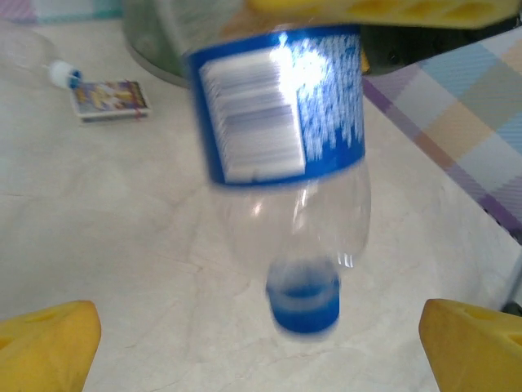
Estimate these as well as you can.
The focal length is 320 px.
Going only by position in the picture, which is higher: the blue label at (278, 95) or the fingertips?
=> In the picture, the blue label at (278, 95) appears higher than the fingertips.
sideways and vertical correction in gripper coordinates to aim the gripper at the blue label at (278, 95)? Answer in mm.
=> To center the blue label at (278, 95) on the tool axis, the gripper moves 5 millimeters right and 59 millimeters up.
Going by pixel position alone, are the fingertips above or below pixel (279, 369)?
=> The fingertips appear above pixel (279, 369) in the image.
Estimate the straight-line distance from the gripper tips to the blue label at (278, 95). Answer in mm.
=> The blue label at (278, 95) is located 63 millimeters from the end effector's fingertips.
